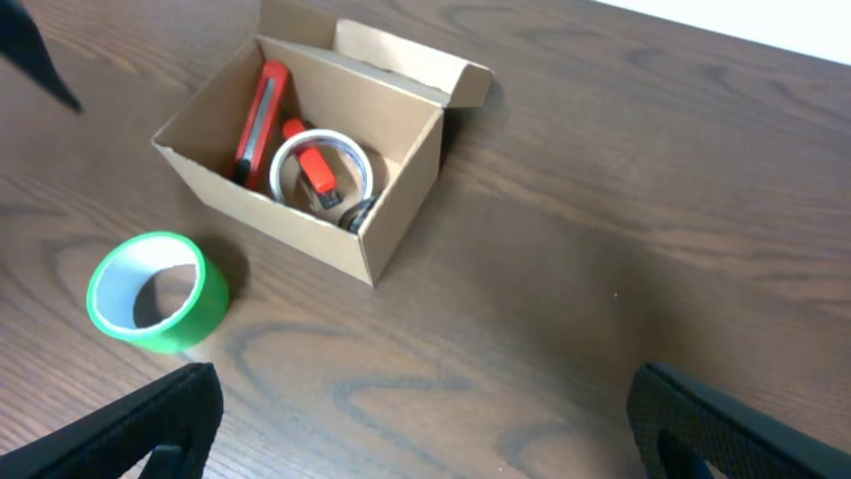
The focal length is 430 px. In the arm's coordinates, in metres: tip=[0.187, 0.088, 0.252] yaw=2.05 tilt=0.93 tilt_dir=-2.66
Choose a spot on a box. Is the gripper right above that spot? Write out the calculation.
Box: at (376, 84)
Where the gripper would land: (421, 452)
Offset right in the image: about -0.043 m
Offset up in the image: about 0.282 m
Image right, in the arm's axes = (cos(yaw), sin(yaw)) = (cos(2.05), sin(2.05)) = (-0.461, 0.887)
Image up, in the arm's axes = (-sin(yaw), cos(yaw)) = (-0.887, -0.461)
Move = offset right * image right + offset up * image up = -0.043 * (-0.461, 0.887) + 0.282 * (-0.887, -0.461) = (-0.230, -0.168) m
Target = tip + move = (0.187, 0.088) + (-0.230, -0.168) = (-0.043, -0.080) m
Distance to move = sqrt((-0.230)^2 + (-0.168)^2) = 0.285 m
Lined up (within 0.02 m)? 0.285 >= 0.02, so no
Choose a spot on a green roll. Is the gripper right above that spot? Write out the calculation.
Green roll: at (154, 252)
Where the gripper would land: (421, 452)
Offset right in the image: about -0.232 m
Offset up in the image: about 0.149 m
Image right, in the arm's axes = (cos(yaw), sin(yaw)) = (cos(2.05), sin(2.05)) = (-0.461, 0.887)
Image up, in the arm's axes = (-sin(yaw), cos(yaw)) = (-0.887, -0.461)
Move = offset right * image right + offset up * image up = -0.232 * (-0.461, 0.887) + 0.149 * (-0.887, -0.461) = (-0.025, -0.274) m
Target = tip + move = (0.187, 0.088) + (-0.025, -0.274) = (0.162, -0.186) m
Distance to move = sqrt((-0.025)^2 + (-0.274)^2) = 0.275 m
Lined up (within 0.02 m)? 0.275 >= 0.02, so no
